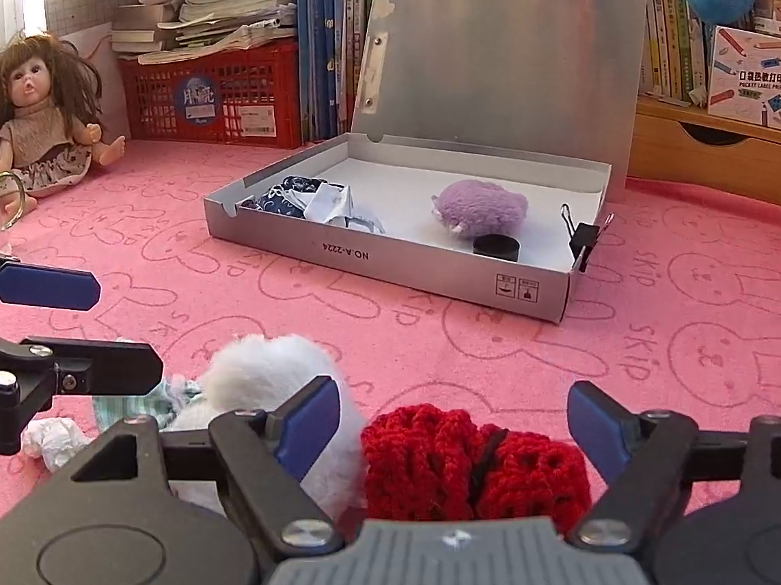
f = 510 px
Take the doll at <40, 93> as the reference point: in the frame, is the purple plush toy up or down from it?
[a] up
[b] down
b
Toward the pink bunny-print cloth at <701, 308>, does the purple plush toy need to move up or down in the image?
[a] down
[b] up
a
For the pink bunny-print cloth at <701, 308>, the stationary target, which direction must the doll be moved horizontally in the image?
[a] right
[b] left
a
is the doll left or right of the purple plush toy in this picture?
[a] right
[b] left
b
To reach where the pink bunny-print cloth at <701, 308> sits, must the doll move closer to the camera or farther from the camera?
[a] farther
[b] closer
b
